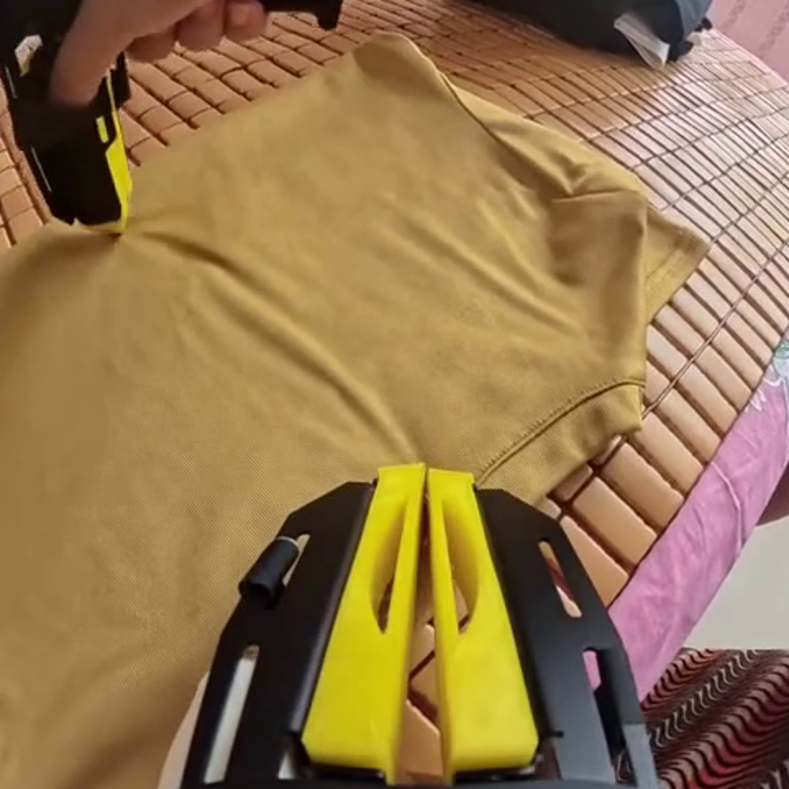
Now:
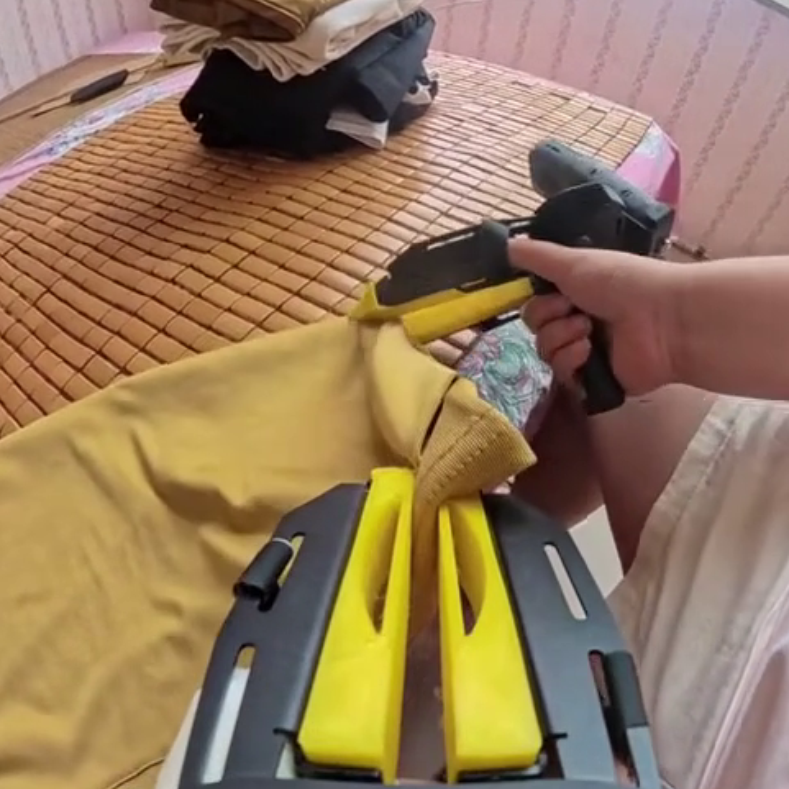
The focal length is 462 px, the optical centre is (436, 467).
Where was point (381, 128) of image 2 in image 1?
[663, 49]
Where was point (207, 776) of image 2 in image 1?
on the gripper
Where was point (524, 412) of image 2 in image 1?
out of view
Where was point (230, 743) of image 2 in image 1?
on the gripper
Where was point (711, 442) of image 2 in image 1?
out of view
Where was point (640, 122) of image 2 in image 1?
out of view
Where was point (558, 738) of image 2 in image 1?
on the gripper
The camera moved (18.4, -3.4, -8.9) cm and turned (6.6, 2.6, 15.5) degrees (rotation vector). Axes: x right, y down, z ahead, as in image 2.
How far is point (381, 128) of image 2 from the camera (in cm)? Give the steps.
In image 1: (663, 49)
Lens distortion: too large to triangulate
Depth ≈ 50.8 cm
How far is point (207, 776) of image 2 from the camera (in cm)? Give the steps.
In image 1: it moves with the camera, so can't triangulate
Depth ≈ 5.3 cm
